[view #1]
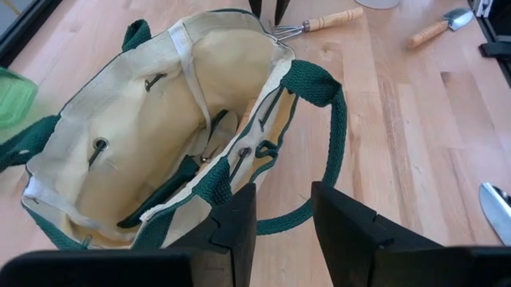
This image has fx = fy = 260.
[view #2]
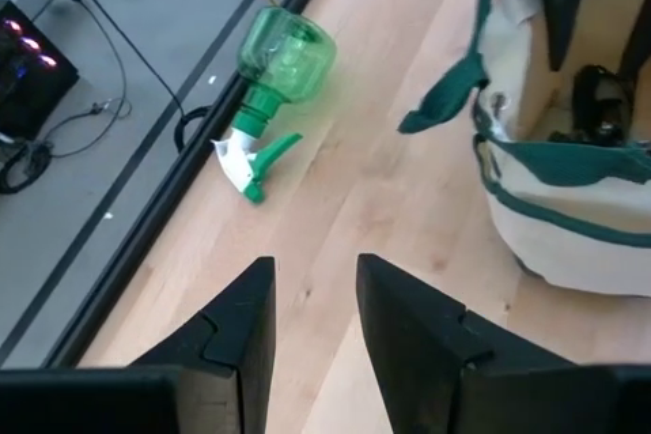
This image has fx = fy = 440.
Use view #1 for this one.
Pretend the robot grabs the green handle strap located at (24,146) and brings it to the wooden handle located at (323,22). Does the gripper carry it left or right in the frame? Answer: Right
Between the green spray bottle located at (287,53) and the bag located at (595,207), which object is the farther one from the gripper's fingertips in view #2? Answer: The green spray bottle
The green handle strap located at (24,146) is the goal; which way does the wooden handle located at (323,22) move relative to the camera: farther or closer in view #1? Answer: Closer
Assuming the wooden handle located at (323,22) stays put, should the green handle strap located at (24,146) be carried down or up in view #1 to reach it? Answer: Up
